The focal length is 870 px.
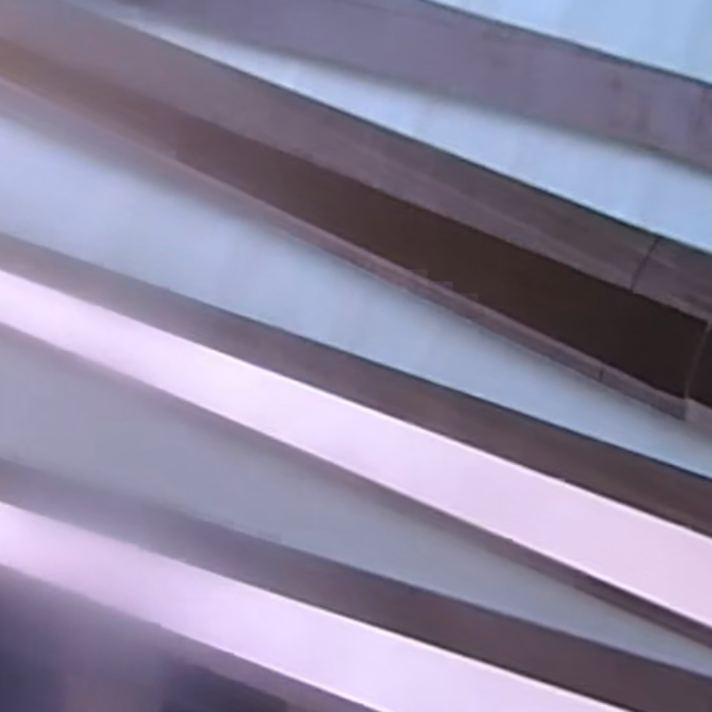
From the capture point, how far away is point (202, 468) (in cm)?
52.1

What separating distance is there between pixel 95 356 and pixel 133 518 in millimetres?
99

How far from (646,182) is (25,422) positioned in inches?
15.14

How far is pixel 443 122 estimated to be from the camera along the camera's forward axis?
52.5 cm

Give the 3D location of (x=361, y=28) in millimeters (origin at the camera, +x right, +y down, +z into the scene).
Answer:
(1, -192, 501)

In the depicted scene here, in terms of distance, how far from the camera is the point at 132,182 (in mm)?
476

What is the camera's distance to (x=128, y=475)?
0.503m

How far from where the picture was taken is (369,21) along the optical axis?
501 millimetres

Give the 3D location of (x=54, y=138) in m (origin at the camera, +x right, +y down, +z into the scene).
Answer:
(-0.172, -0.124, 0.460)

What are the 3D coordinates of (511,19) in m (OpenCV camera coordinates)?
(0.087, -0.202, 0.531)

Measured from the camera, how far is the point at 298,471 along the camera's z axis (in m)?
0.539

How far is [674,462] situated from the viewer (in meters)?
0.560

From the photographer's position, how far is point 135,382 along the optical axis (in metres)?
0.498

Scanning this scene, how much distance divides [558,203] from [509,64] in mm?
84

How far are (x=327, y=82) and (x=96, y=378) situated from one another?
22.0 centimetres

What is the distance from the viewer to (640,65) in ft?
1.797
